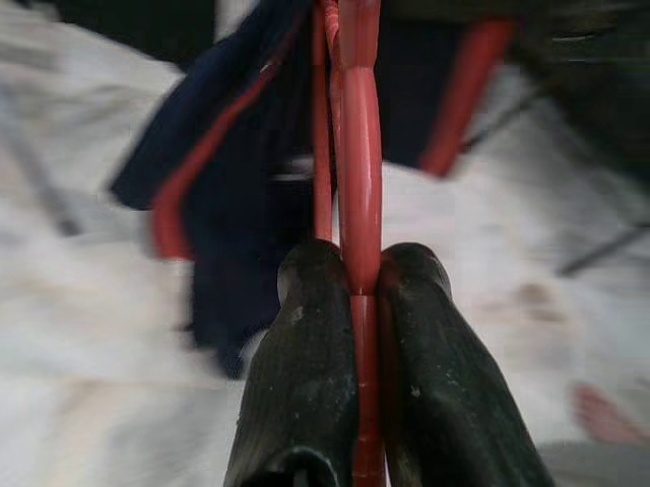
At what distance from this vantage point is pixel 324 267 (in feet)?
0.260

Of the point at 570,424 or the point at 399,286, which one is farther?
the point at 570,424

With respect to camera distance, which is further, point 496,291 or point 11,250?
point 496,291

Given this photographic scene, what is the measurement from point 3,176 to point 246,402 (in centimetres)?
100.0

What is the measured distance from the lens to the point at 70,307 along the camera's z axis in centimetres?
75.2

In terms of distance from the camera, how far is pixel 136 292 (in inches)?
30.85

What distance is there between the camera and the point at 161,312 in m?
0.775

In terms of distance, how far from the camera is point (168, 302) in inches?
30.91

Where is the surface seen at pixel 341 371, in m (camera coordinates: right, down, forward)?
(0.002, 0.018, 0.057)

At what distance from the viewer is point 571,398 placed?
863mm

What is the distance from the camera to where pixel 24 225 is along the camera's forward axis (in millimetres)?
791

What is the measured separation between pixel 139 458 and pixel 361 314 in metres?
0.719

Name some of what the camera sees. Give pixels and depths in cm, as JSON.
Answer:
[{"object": "red bar", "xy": [360, 153], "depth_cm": 8.3}]

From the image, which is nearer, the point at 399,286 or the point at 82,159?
the point at 399,286

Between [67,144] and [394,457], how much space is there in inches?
39.84

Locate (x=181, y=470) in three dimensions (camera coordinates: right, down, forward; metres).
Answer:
(-0.234, 0.359, 0.651)

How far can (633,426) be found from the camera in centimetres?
86.8

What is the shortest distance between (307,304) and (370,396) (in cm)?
2.0
